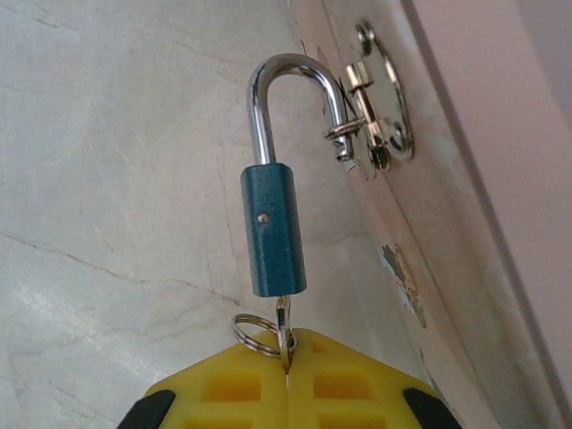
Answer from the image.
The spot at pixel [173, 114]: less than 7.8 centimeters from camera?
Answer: No
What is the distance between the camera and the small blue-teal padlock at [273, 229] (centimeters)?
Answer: Around 6.9 centimeters.
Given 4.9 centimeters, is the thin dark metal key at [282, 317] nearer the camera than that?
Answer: No
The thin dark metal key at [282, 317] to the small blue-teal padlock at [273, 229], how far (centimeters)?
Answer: Looks like 2.0 centimeters.
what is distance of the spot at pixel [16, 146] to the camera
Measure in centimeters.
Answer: I'd estimate 13.4 centimeters.
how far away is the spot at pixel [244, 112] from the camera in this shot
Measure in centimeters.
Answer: It's roughly 13.2 centimeters from the lens.
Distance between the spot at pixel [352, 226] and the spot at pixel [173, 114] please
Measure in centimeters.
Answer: Straight line: 7.7 centimeters.
